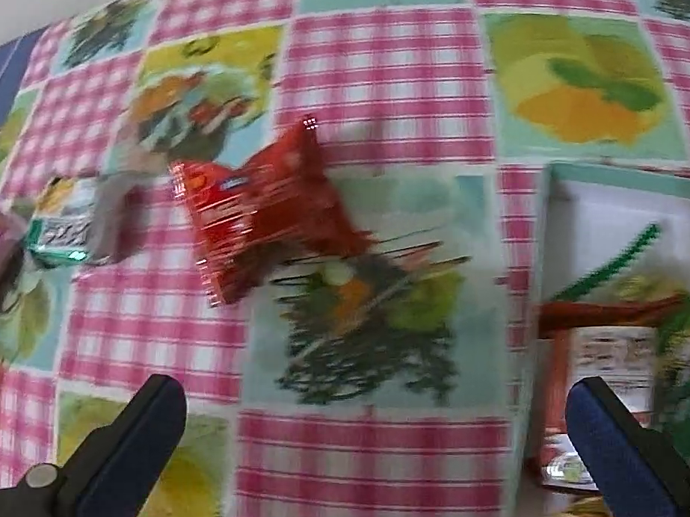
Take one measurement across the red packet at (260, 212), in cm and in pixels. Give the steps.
Physical span: about 6.9 cm
Endpoints: (195, 237), (332, 185)
Span in the image = sqrt((332 - 195)^2 + (237 - 185)^2) = 147 px
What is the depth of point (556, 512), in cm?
14.5
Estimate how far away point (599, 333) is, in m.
0.15
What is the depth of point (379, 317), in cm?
21.1
